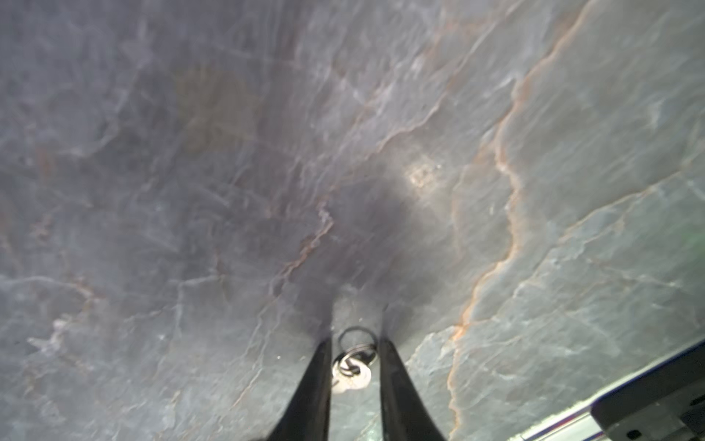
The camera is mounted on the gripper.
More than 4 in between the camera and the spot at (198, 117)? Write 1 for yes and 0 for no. 0
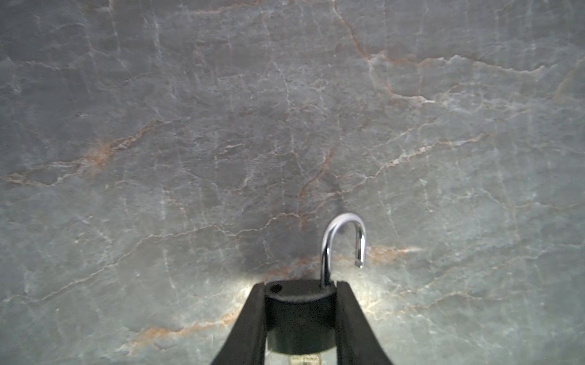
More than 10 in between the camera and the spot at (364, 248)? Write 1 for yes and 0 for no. 0
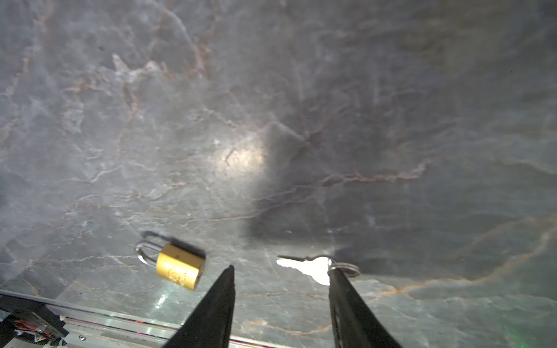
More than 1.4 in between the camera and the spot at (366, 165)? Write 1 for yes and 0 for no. 1
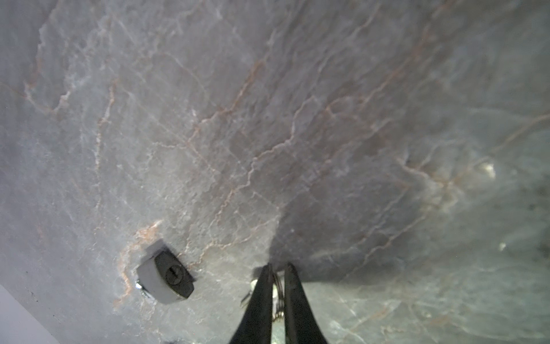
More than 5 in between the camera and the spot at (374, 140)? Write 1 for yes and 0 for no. 0
